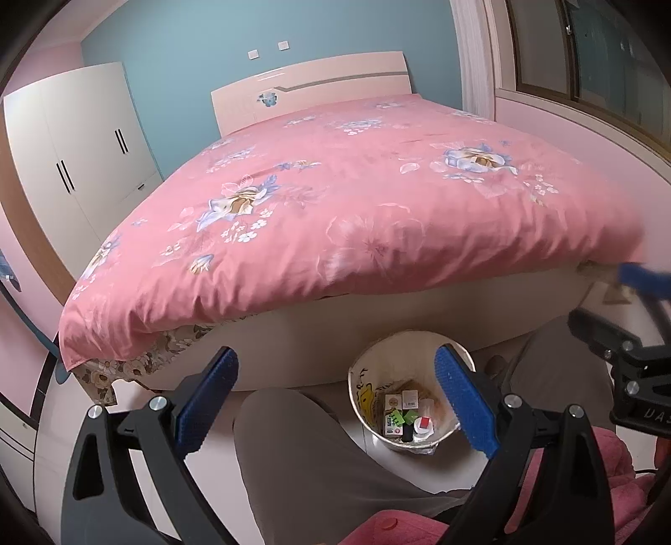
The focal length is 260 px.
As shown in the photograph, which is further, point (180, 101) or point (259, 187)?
point (180, 101)

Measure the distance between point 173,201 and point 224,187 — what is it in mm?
242

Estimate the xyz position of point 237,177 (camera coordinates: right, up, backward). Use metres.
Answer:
(-0.312, 0.315, -0.714)

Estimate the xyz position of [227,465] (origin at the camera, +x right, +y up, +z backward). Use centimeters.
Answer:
(-34.9, -58.5, -59.3)

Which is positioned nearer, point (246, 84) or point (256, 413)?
point (256, 413)

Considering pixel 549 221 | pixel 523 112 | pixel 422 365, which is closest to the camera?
pixel 549 221

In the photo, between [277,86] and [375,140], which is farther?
[277,86]

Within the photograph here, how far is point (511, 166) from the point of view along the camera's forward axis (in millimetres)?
500

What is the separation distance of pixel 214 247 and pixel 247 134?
5.204 feet

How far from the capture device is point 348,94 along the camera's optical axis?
184.3 cm

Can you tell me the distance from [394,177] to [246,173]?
0.48m

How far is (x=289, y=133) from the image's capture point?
1168 mm

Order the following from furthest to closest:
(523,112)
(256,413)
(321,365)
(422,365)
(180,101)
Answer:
1. (180,101)
2. (523,112)
3. (321,365)
4. (422,365)
5. (256,413)

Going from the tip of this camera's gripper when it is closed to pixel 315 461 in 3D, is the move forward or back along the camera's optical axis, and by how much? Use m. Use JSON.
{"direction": "forward", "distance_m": 0.088}

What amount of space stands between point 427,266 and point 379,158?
0.39 metres

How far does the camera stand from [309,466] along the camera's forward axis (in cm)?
21.0

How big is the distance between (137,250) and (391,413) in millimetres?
807

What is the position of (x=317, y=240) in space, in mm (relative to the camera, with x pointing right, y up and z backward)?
(-29, 54, -356)

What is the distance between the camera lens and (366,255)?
34.4 centimetres

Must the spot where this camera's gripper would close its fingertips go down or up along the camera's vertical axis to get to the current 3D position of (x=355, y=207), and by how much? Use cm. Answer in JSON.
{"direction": "up", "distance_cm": 14.2}

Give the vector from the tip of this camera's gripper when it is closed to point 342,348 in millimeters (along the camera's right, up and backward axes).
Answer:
(9, -139, -493)

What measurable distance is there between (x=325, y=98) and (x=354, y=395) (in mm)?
2282

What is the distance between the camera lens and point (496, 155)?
0.54m

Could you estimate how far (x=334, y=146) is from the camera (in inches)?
30.81

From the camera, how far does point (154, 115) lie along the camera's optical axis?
1701 millimetres

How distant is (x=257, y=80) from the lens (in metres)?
1.68

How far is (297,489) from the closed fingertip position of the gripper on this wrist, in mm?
182
